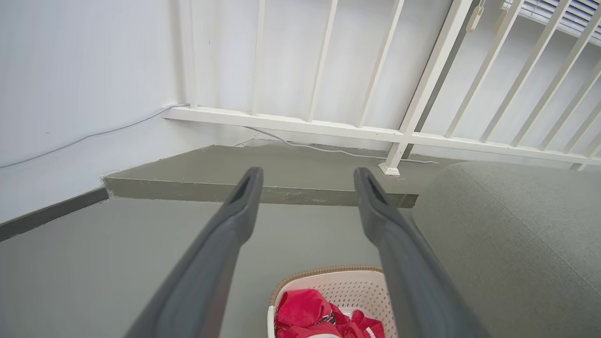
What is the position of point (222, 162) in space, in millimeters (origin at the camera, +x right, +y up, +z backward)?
(-280, -2, -831)

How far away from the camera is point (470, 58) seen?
3.063ft

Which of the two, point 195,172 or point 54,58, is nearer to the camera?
point 54,58

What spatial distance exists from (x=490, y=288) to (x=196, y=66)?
0.941 m

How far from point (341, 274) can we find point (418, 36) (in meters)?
0.952

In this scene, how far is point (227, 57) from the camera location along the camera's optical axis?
78.4 cm

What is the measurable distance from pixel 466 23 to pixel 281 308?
99.9 centimetres

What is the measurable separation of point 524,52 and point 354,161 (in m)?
0.784

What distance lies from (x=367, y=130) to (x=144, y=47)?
724 millimetres

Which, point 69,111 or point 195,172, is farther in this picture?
point 195,172

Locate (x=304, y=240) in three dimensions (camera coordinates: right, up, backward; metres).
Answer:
(0.013, -0.237, -0.693)

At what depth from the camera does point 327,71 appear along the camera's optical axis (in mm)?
950

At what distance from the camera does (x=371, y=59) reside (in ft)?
3.100

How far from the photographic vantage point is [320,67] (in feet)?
2.289

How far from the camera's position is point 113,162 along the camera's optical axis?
65.9 centimetres

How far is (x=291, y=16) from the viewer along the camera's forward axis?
2.713 ft

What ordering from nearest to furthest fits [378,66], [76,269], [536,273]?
[536,273]
[76,269]
[378,66]

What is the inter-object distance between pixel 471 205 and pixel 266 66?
0.808m

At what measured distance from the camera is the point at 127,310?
0.461 meters

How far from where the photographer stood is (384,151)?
1145mm

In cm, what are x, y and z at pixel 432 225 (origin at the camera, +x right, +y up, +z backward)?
(35.5, -17.2, -61.1)

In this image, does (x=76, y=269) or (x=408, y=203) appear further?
(x=408, y=203)

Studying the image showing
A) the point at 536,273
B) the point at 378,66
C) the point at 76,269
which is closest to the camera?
the point at 536,273
